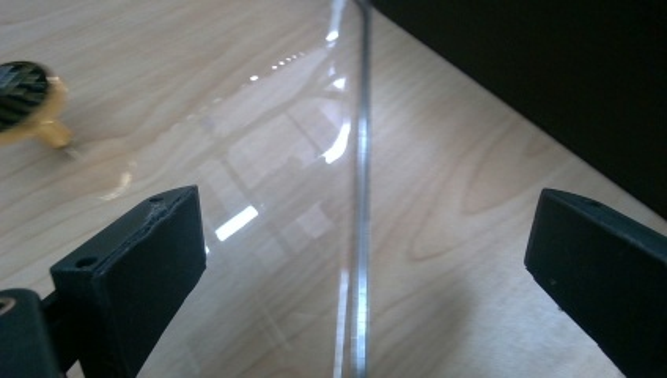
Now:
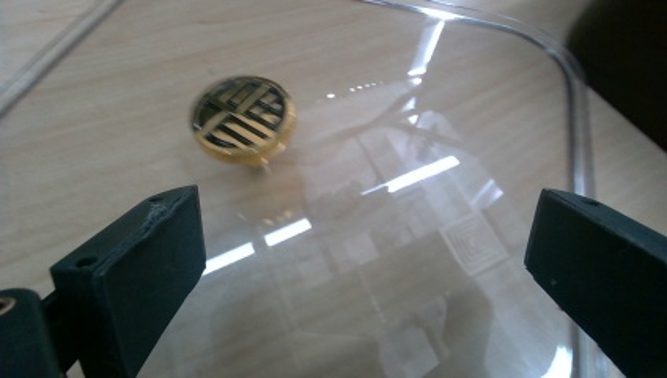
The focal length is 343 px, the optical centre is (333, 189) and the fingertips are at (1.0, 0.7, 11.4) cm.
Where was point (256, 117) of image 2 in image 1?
[19, 97]
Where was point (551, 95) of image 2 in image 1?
[348, 23]
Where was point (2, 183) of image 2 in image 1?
out of view
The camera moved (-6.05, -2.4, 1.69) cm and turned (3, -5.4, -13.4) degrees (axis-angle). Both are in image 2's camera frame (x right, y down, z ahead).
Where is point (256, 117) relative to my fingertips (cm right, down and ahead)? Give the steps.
Match in image 1: (19, 97)
Lens distortion: small
Without the rotation = (19, 97) rotated by (-3, 5.4, 13.4) degrees = (102, 62)
Parallax in x = 102 − 256 = -154 px
Pixels from centre = 102 − 333 = -231 px
Depth = (focal length × move right − pixels from centre × move ahead) ÷ parallax = (343 × (-6.05) − (-231) × 1.69) ÷ (-154) = (-2075.15 − (-390.39)) ÷ (-154) = -1684.76 ÷ (-154) = 10.9 cm
Right of the camera = (x − centre x) × depth ÷ focal length = (256 − 333) × 10.9 ÷ 343 = -2.4 cm
Down from the camera = (y − centre y) × depth ÷ focal length = (117 − 189) × 10.9 ÷ 343 = -2.3 cm
Offset = (right, down, depth) − fingertips = (-2.4, -2.3, 10.9) − (1.0, 0.7, 11.4) = (-3.4, -3.0, -0.5) cm
Between the fingers? no
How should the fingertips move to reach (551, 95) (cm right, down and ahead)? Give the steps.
Match in image 1: (348, 23)
Lens distortion: small
Without the rotation = (348, 23) rotated by (-3, 5.4, 13.4) degrees = (415, 54)
Parallax in x = 415 − 551 = -136 px
Pixels from centre = 415 − 333 = 82 px
Depth = (focal length × move right − pixels from centre × move ahead) ÷ parallax = (343 × (-6.05) − 82 × 1.69) ÷ (-136) = (-2075.15 − 138.58) ÷ (-136) = -2213.73 ÷ (-136) = 16.3 cm
Right of the camera = (x − centre x) × depth ÷ focal length = (551 − 333) × 16.3 ÷ 343 = 10.4 cm
Down from the camera = (y − centre y) × depth ÷ focal length = (95 − 189) × 16.3 ÷ 343 = -4.5 cm
Offset = (right, down, depth) − fingertips = (10.4, -4.5, 16.3) − (1.0, 0.7, 11.4) = (9.4, -5.2, 4.9) cm
Between the fingers? no
